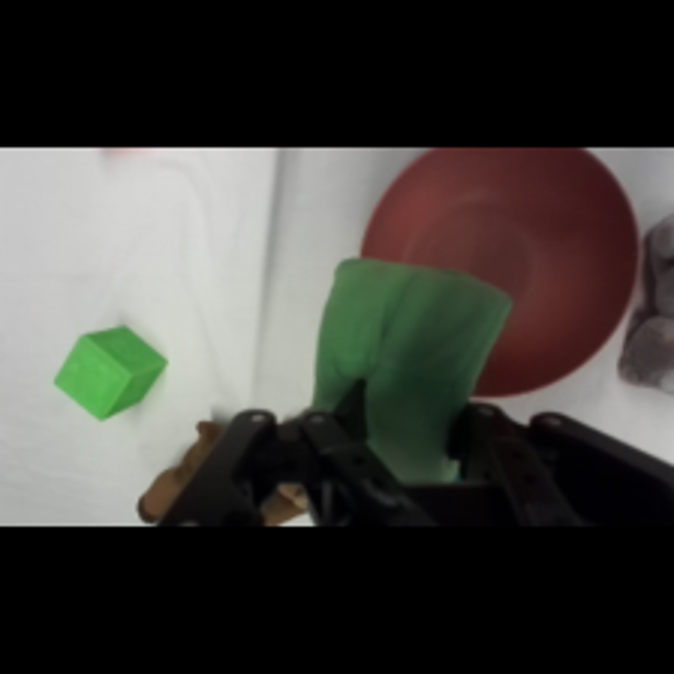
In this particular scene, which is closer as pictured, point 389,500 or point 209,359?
point 389,500

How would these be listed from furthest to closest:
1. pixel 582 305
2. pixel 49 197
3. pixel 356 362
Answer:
pixel 49 197, pixel 582 305, pixel 356 362

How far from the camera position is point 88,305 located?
1.165 ft

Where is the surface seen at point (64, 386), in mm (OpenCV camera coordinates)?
(-237, 39, 315)

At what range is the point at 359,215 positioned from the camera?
11.99 inches

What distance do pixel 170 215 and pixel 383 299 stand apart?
0.272 meters

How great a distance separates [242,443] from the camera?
0.335 ft

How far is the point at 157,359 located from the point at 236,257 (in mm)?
124

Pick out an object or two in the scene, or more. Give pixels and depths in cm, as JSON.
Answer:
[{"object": "green triangle", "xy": [410, 350], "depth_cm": 13.3}, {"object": "pink bowl", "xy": [519, 257], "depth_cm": 28.5}, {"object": "small green cube", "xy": [109, 371], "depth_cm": 30.6}]

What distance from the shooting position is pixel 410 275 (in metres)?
0.139

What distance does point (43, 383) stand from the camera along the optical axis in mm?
377

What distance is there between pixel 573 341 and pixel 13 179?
50.4 cm

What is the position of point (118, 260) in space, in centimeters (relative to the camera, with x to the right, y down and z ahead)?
(-20.7, -7.7, 34.3)

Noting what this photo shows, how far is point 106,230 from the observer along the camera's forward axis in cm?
34.0

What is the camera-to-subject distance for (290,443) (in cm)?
11.0

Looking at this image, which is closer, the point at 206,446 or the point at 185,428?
the point at 206,446

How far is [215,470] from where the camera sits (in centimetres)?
9.1

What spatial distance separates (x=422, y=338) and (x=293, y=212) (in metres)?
0.222
